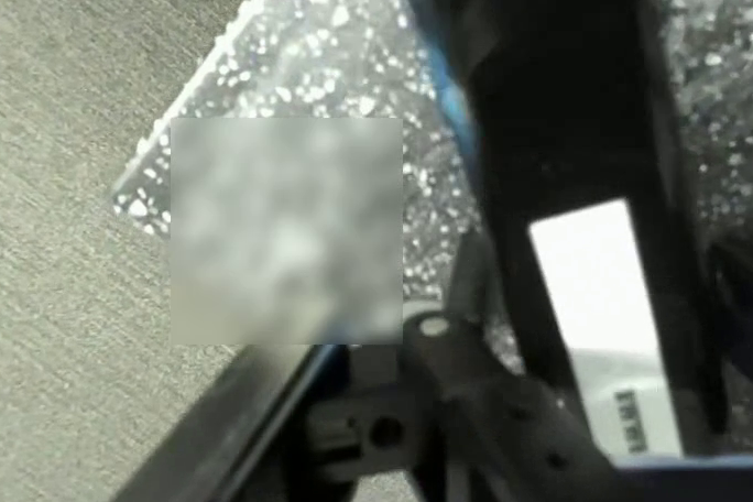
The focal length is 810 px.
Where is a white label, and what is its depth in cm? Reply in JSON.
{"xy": [587, 251], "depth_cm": 13.6}
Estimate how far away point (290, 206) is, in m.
0.17
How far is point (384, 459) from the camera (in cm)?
11.8
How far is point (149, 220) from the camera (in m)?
0.17
